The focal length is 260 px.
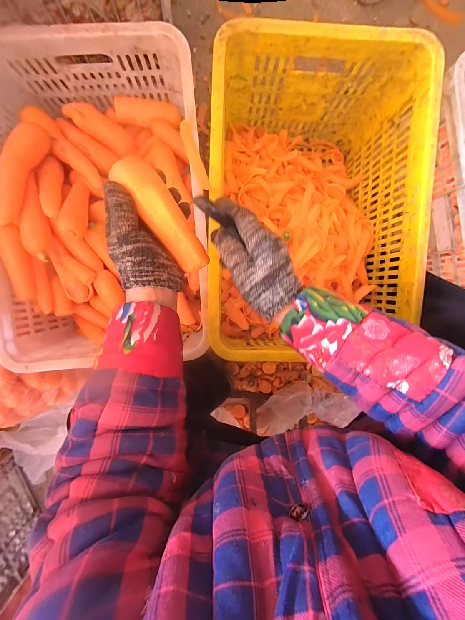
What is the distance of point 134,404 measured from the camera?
0.24 metres

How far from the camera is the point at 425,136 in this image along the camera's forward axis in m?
0.41

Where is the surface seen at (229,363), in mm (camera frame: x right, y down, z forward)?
(-8, 151, 722)

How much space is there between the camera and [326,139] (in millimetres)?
668

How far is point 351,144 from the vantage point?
25.39 inches

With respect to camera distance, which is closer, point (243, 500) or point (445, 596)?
point (445, 596)

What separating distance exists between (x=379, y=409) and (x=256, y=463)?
132 mm

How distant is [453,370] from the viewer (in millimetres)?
215

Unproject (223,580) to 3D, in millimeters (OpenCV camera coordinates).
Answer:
(-5, 148, 140)

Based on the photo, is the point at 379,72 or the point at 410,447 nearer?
the point at 410,447

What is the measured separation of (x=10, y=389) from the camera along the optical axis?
0.47m

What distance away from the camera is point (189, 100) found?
40.4 centimetres

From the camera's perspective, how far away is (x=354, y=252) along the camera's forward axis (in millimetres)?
524

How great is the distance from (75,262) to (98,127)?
0.28 metres

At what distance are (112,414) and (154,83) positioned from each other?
581 millimetres

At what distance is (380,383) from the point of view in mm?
234

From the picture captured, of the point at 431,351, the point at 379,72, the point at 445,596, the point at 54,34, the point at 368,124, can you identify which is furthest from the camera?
the point at 368,124

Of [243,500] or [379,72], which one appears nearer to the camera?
[243,500]

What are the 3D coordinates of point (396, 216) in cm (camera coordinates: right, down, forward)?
(31.2, -17.8, 48.3)

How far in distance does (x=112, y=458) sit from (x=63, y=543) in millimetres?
58

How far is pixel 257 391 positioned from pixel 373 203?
54.7 cm

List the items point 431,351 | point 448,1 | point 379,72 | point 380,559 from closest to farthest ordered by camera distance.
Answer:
point 380,559, point 431,351, point 379,72, point 448,1

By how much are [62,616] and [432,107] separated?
27.43 inches
